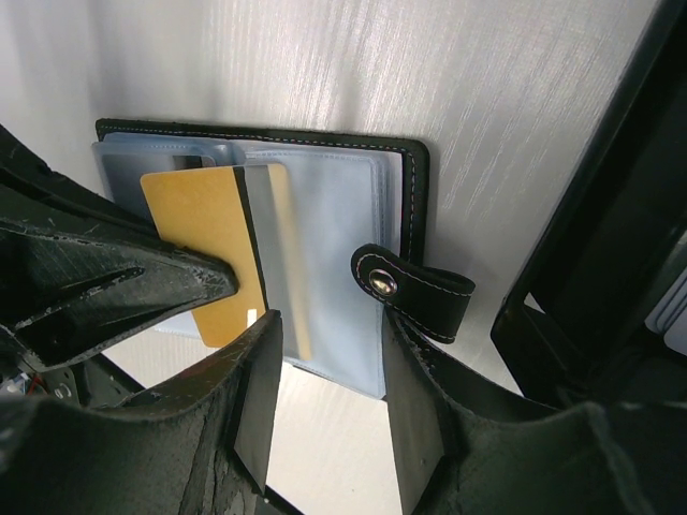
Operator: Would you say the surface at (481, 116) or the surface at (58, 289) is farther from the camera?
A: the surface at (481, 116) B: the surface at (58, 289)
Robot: B
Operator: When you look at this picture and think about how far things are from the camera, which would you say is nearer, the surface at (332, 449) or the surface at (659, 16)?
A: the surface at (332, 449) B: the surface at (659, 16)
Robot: B
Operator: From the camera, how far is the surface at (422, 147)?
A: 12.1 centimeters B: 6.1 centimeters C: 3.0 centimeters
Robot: A
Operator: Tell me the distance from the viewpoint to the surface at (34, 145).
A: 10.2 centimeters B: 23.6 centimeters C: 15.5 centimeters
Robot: B
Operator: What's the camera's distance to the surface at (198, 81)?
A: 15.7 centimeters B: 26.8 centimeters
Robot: A
